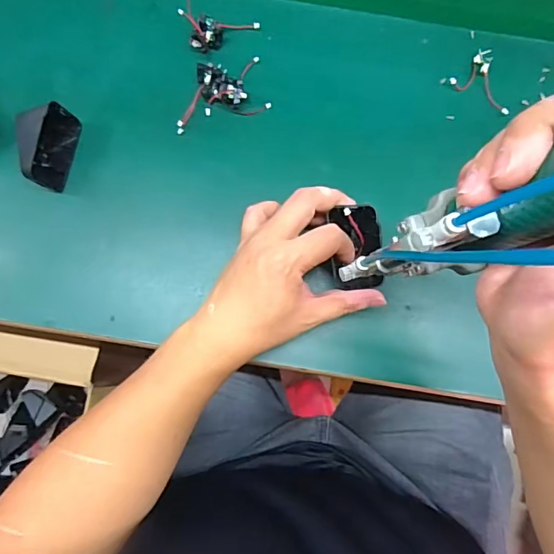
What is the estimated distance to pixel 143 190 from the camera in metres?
0.432

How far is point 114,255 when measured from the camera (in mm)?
424

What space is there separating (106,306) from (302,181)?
20.8cm

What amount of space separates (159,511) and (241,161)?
11.92 inches

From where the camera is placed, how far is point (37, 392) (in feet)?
2.594

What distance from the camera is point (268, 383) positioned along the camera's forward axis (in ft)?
1.967

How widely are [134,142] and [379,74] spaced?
24.2 cm

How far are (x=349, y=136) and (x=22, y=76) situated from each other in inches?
12.23

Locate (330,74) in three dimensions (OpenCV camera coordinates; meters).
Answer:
(0.051, -0.194, 0.446)

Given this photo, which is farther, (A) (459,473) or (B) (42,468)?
(A) (459,473)

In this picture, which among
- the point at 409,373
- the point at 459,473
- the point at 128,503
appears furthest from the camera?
the point at 459,473

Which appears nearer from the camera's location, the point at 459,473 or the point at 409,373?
the point at 409,373

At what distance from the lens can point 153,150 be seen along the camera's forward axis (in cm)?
43.5

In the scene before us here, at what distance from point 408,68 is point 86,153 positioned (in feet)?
1.037

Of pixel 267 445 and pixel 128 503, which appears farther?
pixel 267 445

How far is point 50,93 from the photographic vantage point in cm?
43.3

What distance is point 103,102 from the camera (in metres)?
0.439

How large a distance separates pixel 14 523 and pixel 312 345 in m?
0.255

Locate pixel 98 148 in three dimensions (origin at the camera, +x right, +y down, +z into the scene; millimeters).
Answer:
(-166, -120, 437)

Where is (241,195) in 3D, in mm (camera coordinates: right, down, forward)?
(-32, -75, 428)

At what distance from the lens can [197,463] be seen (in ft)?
1.671

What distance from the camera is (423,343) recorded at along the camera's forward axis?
0.420 m

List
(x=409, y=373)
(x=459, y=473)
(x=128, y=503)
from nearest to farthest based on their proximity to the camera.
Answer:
(x=128, y=503) → (x=409, y=373) → (x=459, y=473)
